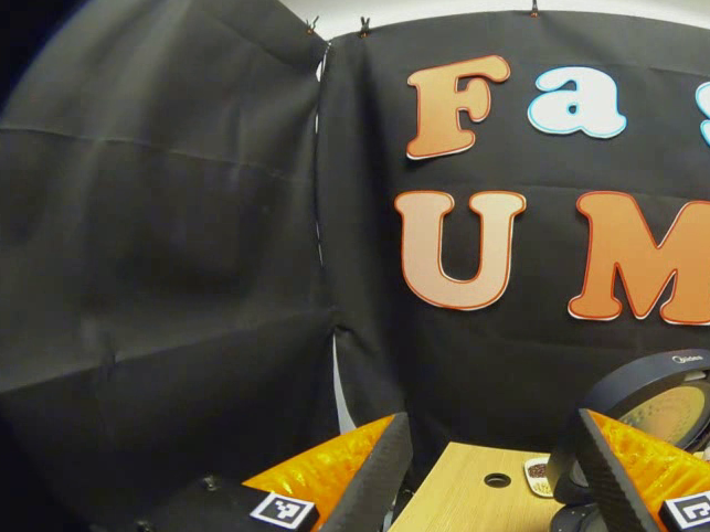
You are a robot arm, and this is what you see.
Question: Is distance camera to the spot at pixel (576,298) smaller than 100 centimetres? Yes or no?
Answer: yes

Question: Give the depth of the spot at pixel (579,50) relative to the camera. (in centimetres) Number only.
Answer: 57.9

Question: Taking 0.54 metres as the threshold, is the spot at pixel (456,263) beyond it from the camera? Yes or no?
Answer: yes

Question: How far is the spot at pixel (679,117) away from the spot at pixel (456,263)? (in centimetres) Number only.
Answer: 65.9

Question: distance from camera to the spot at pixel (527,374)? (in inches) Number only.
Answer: 26.9

